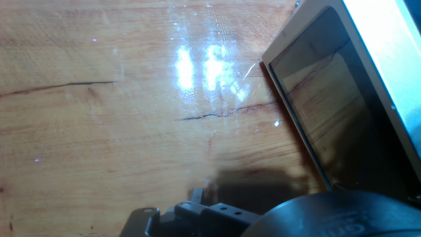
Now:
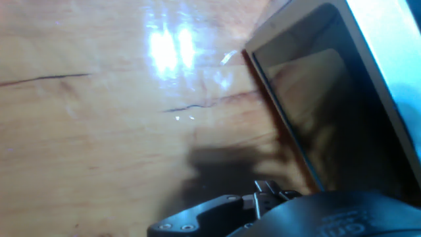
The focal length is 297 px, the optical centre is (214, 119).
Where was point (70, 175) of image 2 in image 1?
[89, 177]
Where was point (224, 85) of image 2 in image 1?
[241, 96]
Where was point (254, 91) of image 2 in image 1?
[271, 103]
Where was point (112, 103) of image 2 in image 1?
[134, 110]
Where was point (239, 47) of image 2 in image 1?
[257, 60]
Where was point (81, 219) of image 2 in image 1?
[97, 221]
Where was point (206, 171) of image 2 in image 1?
[220, 180]
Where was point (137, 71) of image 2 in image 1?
[159, 80]
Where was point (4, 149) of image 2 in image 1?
[31, 148]
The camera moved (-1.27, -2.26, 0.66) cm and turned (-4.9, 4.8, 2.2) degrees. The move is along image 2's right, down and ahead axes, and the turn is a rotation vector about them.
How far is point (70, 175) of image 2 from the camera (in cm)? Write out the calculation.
Match in image 1: (89, 177)
Lens distortion: small
Without the rotation = (89, 177) rotated by (4.9, -4.8, -2.2) degrees = (63, 158)
Shift in y = 158 − 175 = -17 px
Pixels from centre = 158 − 119 = 39 px
Depth = (focal length × move down − pixels from centre × move ahead) ÷ shift = (297 × (-2.26) − 39 × 0.66) ÷ (-17) = (-671.22 − 25.74) ÷ (-17) = -696.96 ÷ (-17) = 41.0 cm
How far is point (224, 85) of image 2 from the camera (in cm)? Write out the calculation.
Match in image 1: (241, 96)
Lens distortion: small
Without the rotation = (241, 96) rotated by (4.9, -4.8, -2.2) degrees = (215, 70)
Shift in y = 70 − 85 = -15 px
Pixels from centre = 70 − 119 = -49 px
Depth = (focal length × move down − pixels from centre × move ahead) ÷ shift = (297 × (-2.26) − (-49) × 0.66) ÷ (-15) = (-671.22 − (-32.34)) ÷ (-15) = -638.88 ÷ (-15) = 42.6 cm
